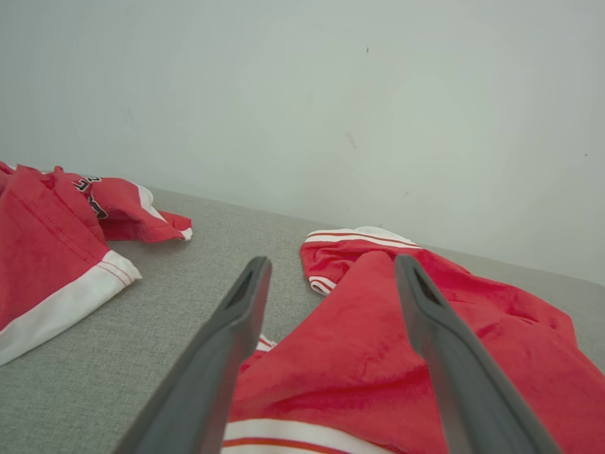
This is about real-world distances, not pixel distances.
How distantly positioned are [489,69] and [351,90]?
274mm

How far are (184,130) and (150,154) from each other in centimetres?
9.1

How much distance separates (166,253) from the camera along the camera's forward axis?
28.6cm

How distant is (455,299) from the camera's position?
0.284m

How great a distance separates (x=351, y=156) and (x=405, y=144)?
0.116 meters

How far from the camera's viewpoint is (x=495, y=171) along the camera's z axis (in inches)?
26.23

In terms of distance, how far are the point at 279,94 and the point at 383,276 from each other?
45.7 centimetres

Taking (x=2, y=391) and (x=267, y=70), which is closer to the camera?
(x=2, y=391)

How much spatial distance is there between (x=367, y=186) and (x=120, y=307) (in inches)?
21.89

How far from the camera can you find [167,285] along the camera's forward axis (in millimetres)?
251

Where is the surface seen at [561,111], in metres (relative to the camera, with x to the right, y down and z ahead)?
(0.548, -0.247, 0.608)

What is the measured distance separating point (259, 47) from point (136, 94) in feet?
0.806

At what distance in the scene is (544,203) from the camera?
701mm

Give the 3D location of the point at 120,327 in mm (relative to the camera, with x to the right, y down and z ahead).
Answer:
(-121, 67, 210)

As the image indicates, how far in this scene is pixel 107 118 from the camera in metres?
0.620

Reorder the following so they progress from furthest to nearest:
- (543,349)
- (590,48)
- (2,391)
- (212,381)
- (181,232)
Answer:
(590,48) > (181,232) > (543,349) > (2,391) > (212,381)

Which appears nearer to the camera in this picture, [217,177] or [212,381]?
[212,381]

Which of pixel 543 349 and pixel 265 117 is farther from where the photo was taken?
pixel 265 117

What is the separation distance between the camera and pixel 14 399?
0.160 m

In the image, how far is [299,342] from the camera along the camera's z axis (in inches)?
7.27

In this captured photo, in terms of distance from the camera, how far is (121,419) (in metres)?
0.164

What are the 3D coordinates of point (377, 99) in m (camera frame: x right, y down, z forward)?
(0.147, -0.250, 0.603)

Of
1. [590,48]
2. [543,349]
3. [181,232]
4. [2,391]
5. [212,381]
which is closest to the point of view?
[212,381]
